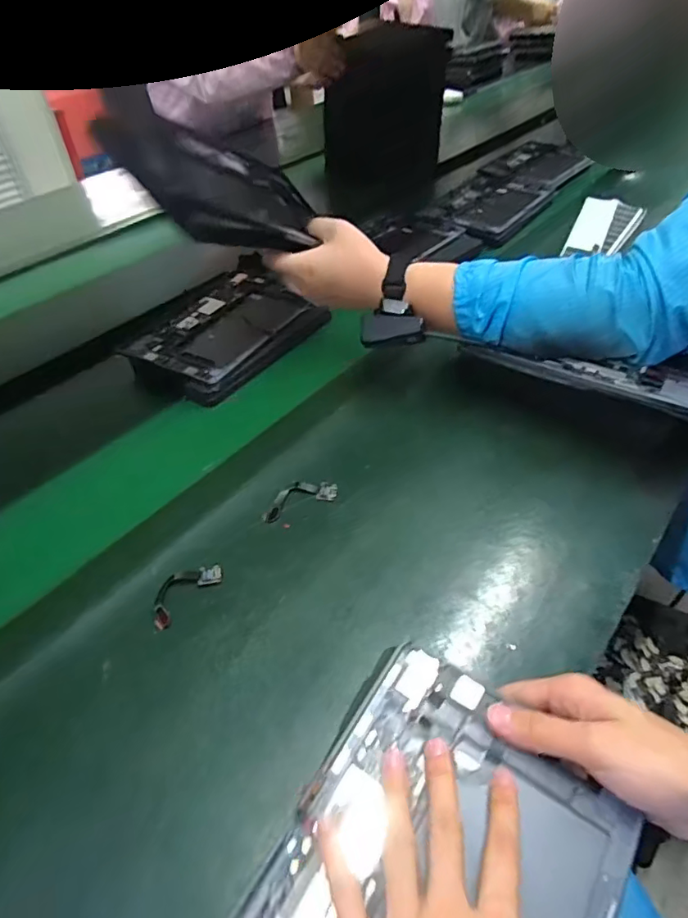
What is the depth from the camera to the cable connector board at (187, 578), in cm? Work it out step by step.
Edge pixels: (153, 621), (220, 565)
Real size across the line of sight ≈ 7.6 cm
Apparent size = √((220 − 153)² + (621 − 565)²) = 87 px
Focal length ≈ 530 px
Depth = focal length × real size / apparent size = 530 × 7.6 / 87 = 46.3 cm
